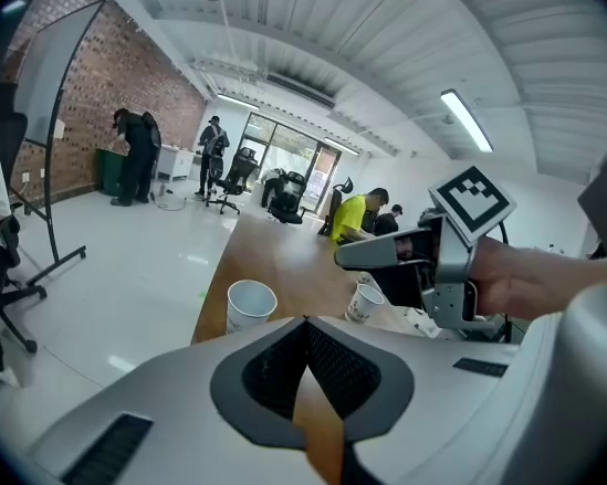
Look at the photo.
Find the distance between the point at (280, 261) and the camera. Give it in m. 0.55 meters
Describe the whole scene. A gripper is held over a wooden table with paper cups on it, in a bright room with a white floor and a curved white ceiling. Several people are in the background, including one in a bright yellow top, and there are black office chairs around the room. A brick wall and a whiteboard are on the left, and large windows are at the far end.
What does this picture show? It shows a wide-angle view from a gripper of a wooden table with paper cups, in a room where several people are standing or sitting.
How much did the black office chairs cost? Can't tell from the photo.
